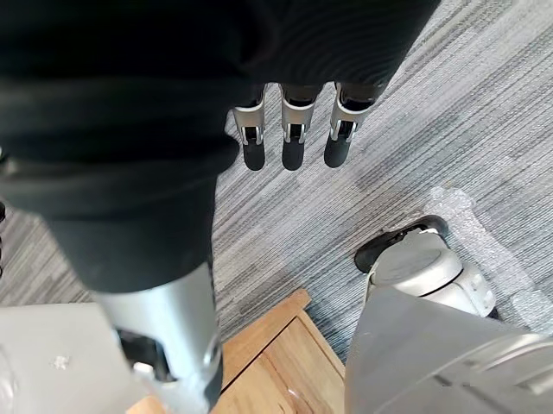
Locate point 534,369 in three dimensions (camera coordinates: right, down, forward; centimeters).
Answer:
(12.3, 7.1, 11.7)

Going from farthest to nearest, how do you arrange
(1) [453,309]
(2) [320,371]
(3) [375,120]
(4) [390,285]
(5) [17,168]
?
(3) [375,120] → (2) [320,371] → (4) [390,285] → (1) [453,309] → (5) [17,168]

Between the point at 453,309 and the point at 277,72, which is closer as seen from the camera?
the point at 277,72

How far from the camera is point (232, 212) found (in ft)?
2.44

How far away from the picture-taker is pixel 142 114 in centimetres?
4.6

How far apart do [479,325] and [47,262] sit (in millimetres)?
1491

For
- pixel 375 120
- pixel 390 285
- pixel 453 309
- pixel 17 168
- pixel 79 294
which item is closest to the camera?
pixel 17 168

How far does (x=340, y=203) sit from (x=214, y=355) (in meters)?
0.57

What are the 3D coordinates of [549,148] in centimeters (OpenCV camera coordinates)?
(52.8, -12.9, 48.0)

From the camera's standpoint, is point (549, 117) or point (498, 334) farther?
point (549, 117)

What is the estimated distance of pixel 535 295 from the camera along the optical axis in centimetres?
49.2

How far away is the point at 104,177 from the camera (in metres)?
0.05

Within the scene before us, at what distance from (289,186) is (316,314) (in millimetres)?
329

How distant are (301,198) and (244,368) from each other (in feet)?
1.38

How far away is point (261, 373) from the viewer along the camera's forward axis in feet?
1.16

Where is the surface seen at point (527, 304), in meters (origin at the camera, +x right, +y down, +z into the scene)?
(0.499, 0.170, 0.497)

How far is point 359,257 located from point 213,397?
543 mm

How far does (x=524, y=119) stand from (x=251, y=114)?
63.3cm

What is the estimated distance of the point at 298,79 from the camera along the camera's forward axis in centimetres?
7.0

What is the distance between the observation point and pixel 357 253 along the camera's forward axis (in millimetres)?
607

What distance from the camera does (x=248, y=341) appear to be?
36.8 cm

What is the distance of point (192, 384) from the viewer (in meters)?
0.08

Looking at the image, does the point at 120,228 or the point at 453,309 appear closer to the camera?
the point at 120,228
